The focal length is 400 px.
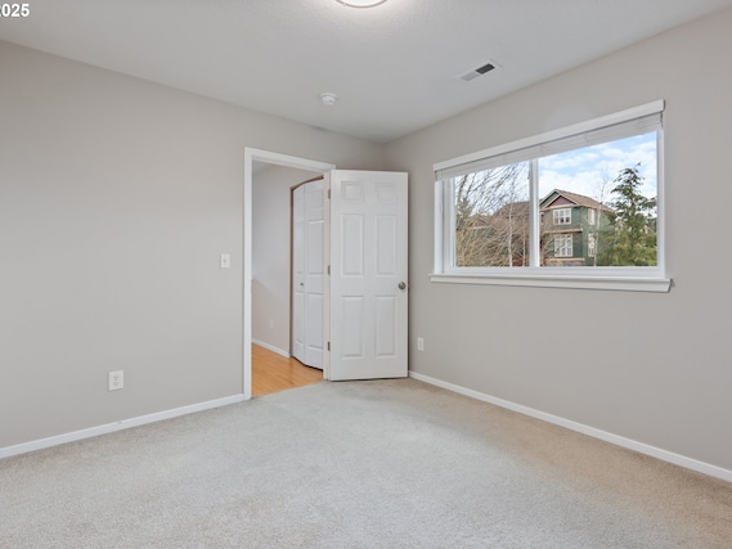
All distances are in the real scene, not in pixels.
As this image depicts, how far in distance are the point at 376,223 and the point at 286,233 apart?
155cm

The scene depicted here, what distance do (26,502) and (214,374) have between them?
1329mm

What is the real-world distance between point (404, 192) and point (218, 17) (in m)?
2.12

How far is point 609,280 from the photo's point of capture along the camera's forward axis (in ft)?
7.72

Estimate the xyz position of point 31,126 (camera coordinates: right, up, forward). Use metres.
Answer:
(-1.95, 0.86, 2.40)

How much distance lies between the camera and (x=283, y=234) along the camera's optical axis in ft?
16.3

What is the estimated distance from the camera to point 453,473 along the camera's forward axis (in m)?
2.03

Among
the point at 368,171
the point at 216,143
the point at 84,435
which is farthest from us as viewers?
the point at 368,171

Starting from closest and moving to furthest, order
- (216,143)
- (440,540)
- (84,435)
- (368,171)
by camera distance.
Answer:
1. (440,540)
2. (84,435)
3. (216,143)
4. (368,171)

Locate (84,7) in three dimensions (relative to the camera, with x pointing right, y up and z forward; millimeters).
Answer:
(-1399, 1332, 2035)

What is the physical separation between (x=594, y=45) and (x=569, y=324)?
1702 millimetres

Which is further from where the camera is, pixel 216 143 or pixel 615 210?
pixel 216 143

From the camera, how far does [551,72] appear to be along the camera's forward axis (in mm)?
2582

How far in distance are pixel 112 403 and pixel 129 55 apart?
2197 mm

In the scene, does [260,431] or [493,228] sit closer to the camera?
[260,431]

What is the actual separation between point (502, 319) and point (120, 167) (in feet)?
9.48

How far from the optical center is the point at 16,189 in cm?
235

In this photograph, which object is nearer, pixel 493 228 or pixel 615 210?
pixel 615 210

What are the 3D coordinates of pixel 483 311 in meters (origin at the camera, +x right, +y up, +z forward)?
(0.95, -0.30, 3.16)

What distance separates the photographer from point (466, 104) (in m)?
3.13

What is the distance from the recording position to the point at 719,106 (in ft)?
6.35

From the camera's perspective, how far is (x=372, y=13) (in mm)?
2022

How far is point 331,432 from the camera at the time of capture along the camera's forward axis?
8.46 ft
